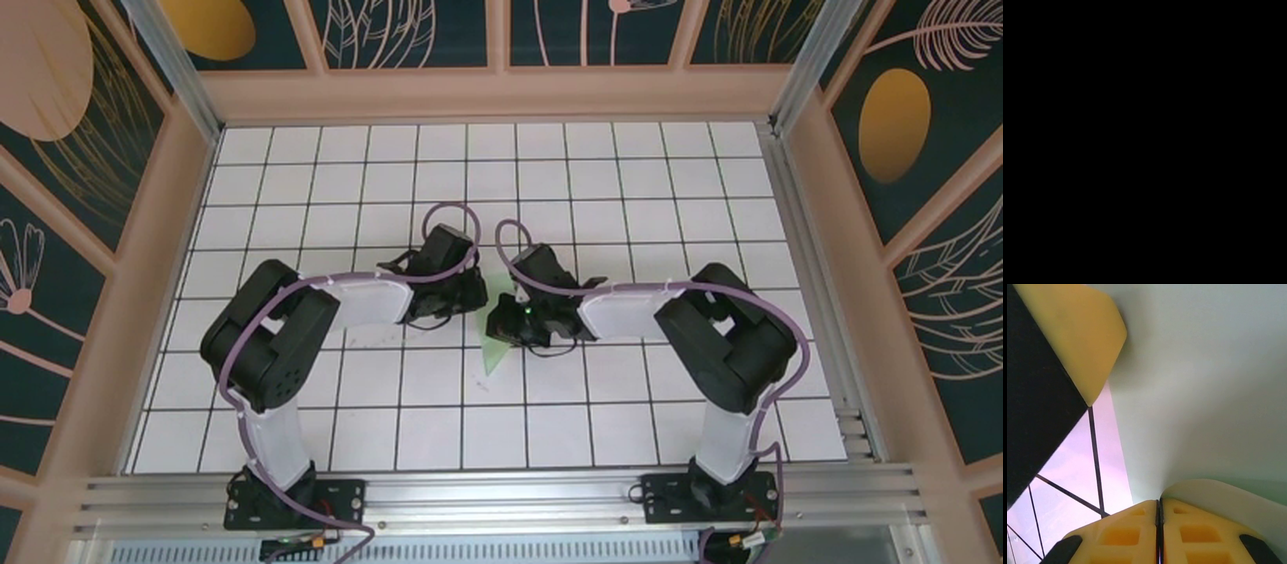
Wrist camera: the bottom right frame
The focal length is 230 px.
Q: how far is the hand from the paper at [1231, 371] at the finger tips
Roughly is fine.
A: 0.06 m in a straight line.
